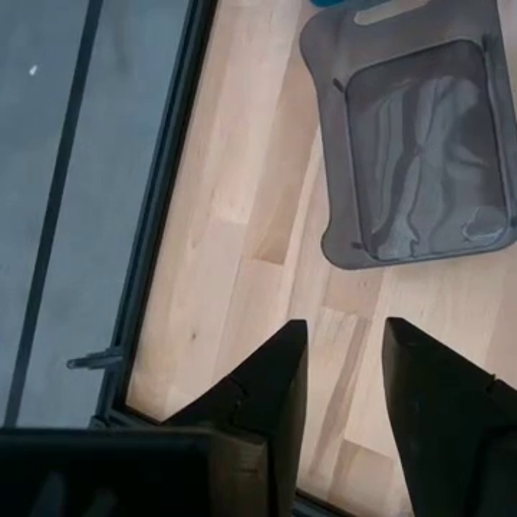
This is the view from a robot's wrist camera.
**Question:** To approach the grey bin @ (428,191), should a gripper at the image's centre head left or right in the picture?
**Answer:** Right

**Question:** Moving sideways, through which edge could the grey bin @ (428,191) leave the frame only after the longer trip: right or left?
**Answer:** Left

